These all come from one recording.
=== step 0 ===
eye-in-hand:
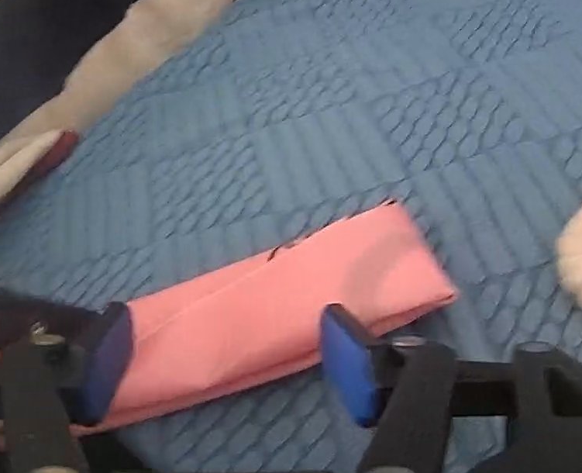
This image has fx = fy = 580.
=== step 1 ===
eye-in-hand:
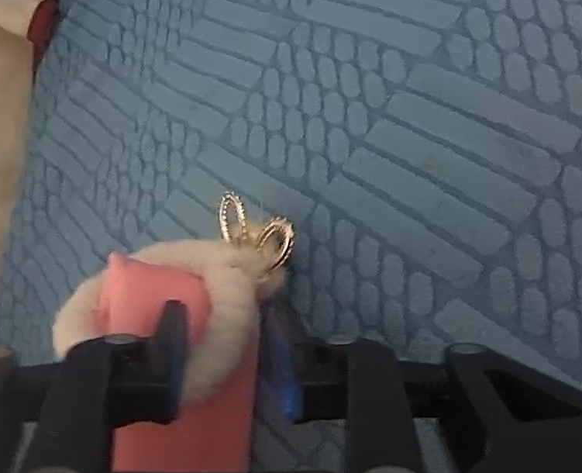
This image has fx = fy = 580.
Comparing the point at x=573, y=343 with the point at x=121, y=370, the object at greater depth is the point at x=573, y=343.
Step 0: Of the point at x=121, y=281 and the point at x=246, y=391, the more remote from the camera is the point at x=121, y=281.
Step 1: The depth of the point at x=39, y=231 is 11.8 in.
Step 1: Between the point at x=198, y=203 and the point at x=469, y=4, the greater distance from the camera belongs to the point at x=198, y=203.
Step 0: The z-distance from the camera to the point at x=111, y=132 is 14.2 in.
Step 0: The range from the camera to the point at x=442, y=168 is 10.1 in.
